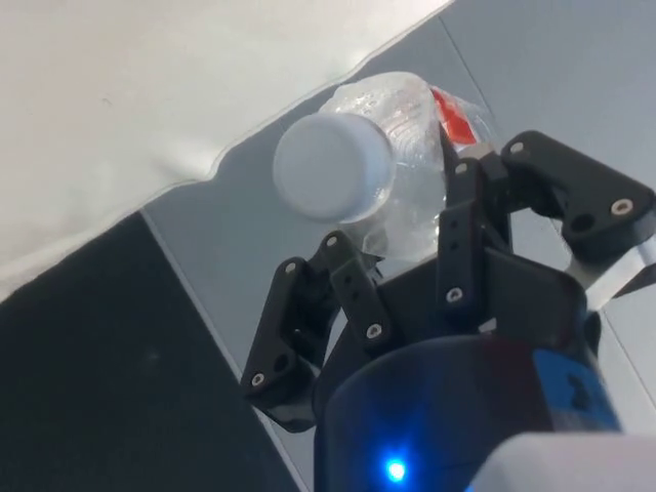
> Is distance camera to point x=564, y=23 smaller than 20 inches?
No
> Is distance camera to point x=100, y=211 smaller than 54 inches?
Yes
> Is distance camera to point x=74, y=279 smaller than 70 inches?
Yes
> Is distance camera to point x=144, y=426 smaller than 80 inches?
Yes
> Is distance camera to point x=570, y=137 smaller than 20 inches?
No
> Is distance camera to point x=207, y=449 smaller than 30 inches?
No
